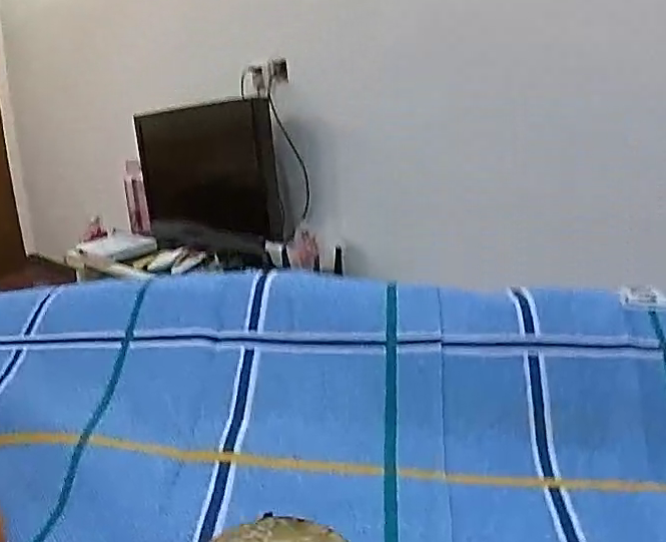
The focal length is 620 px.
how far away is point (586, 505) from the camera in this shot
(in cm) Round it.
24 cm.
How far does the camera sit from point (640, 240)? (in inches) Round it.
46 in.
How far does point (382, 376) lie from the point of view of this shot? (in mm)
315 mm.
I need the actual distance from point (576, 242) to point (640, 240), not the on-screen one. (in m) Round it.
0.15 m.
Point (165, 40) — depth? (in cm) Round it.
225 cm.
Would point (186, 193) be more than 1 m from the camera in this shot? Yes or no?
Yes.
